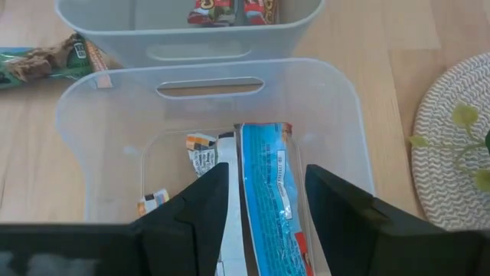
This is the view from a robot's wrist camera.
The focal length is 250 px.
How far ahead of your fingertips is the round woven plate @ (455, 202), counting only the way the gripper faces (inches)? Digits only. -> 2.0
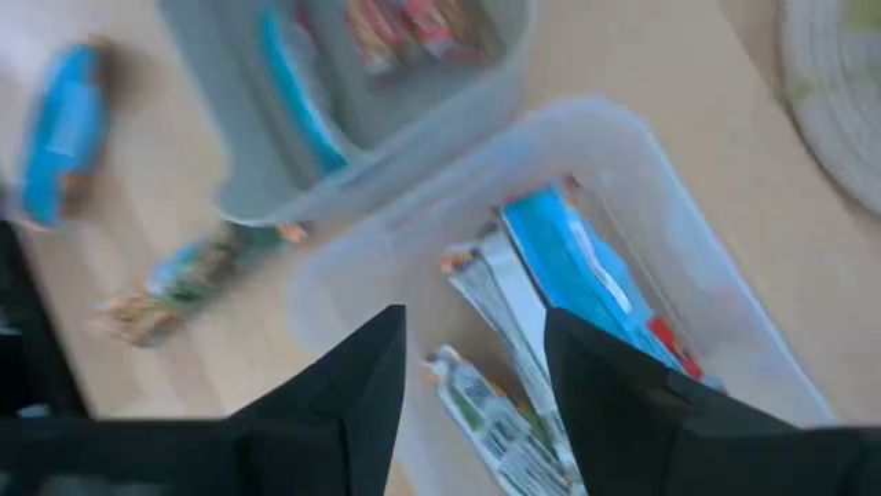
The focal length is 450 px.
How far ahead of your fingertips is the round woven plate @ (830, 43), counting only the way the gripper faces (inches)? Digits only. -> 4.0
